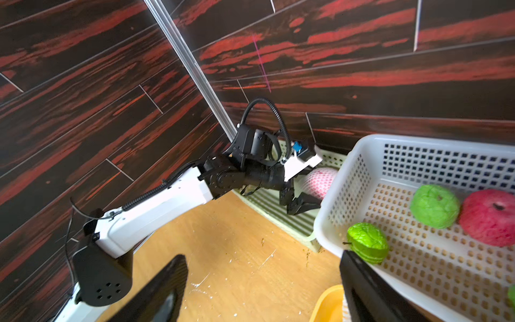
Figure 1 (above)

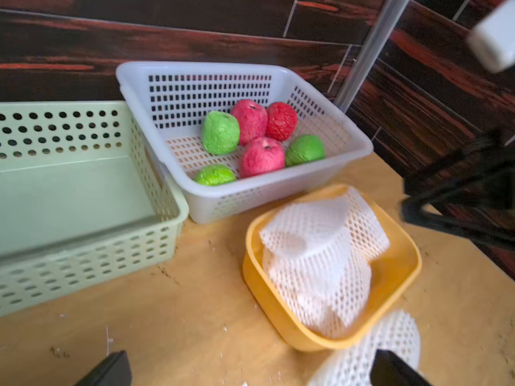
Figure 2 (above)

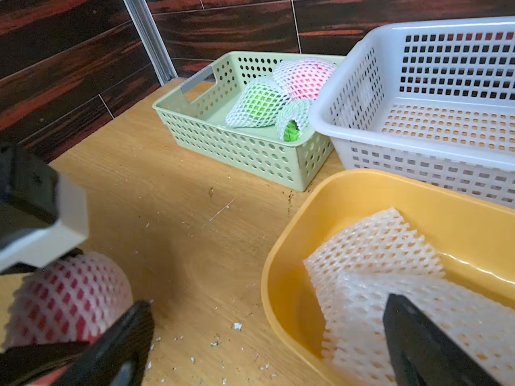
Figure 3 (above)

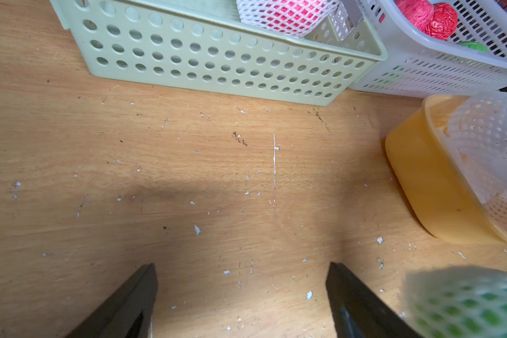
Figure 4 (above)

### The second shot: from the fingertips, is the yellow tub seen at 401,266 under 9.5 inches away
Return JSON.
{"value": false}

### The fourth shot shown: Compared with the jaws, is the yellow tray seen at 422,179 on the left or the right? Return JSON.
{"value": "right"}

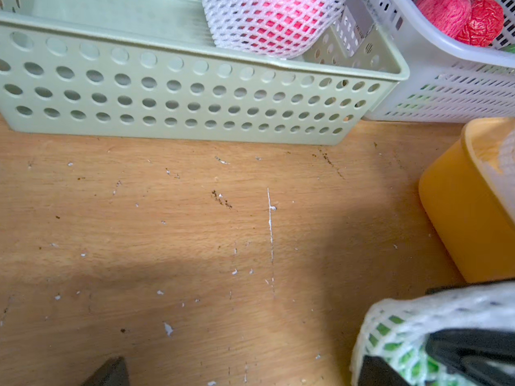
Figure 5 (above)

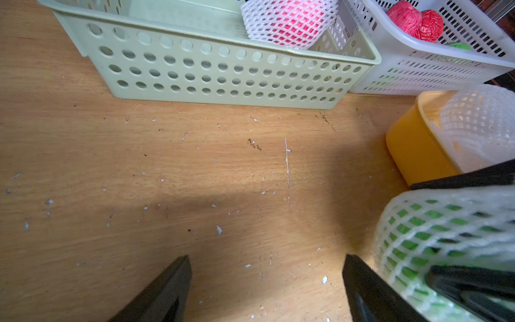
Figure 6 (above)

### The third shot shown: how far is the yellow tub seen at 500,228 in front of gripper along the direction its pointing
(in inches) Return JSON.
{"value_in": 4.1}

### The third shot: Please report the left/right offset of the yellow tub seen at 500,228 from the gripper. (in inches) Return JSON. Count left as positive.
{"left_in": -7.1}

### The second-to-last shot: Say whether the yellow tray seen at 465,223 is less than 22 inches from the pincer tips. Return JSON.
{"value": true}

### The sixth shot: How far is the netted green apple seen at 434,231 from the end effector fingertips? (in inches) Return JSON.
{"value_in": 4.0}

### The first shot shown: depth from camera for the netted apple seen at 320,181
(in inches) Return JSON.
{"value_in": 16.4}

